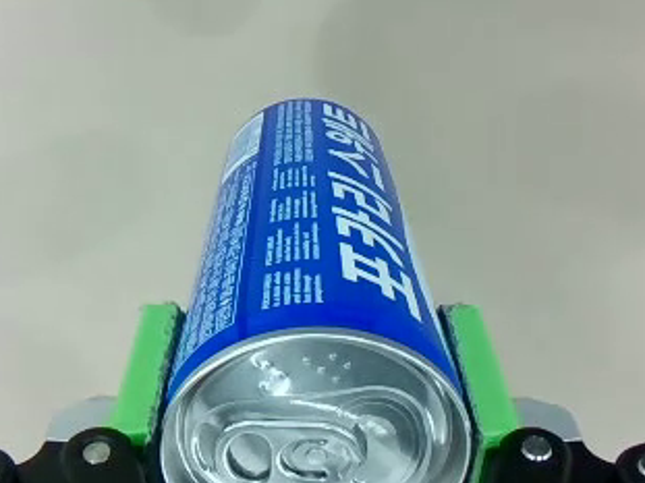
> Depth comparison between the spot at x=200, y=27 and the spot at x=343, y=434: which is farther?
the spot at x=200, y=27
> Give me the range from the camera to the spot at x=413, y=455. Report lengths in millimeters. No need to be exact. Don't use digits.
one hundred nineteen millimetres
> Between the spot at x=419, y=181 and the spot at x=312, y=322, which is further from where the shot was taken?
the spot at x=419, y=181
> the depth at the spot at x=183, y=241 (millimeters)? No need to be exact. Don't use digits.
three hundred thirty-nine millimetres
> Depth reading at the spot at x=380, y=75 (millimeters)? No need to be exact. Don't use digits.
three hundred seventeen millimetres
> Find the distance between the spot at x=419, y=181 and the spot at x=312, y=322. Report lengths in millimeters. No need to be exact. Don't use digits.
two hundred twenty-nine millimetres
